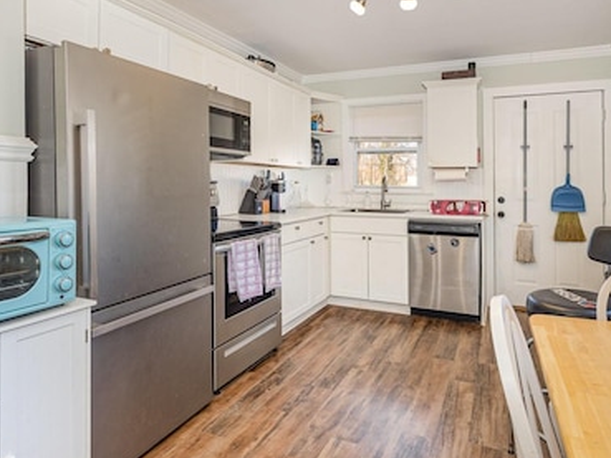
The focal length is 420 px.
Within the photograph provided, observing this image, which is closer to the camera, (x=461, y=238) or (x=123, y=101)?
(x=123, y=101)

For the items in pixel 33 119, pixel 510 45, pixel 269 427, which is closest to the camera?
pixel 33 119

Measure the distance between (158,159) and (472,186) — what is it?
125 inches

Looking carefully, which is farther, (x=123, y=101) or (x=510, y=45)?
(x=510, y=45)

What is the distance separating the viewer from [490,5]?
2642 millimetres

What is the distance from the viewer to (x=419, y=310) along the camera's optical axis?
12.6 feet

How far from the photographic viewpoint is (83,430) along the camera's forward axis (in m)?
1.53

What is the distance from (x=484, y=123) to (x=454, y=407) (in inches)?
106

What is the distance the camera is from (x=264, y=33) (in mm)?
3299

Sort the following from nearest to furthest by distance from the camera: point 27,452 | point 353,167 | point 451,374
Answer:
point 27,452, point 451,374, point 353,167

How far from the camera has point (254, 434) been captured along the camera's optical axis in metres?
2.17

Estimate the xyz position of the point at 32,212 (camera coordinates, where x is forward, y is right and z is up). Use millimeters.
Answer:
(1768, -1073, 80)

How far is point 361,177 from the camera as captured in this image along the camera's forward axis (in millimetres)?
4574

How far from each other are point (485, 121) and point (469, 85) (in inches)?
16.1

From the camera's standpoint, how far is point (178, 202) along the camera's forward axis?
6.77ft

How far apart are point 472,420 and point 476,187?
2457 millimetres

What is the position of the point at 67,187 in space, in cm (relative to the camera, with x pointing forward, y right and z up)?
(165, -88, 17)

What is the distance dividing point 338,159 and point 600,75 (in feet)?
8.48

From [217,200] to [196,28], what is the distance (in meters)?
1.31

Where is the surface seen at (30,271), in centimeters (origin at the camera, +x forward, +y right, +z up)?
(136, -82, -12)

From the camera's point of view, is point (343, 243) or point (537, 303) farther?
point (343, 243)

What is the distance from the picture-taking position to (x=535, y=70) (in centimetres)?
368

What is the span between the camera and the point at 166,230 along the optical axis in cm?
201
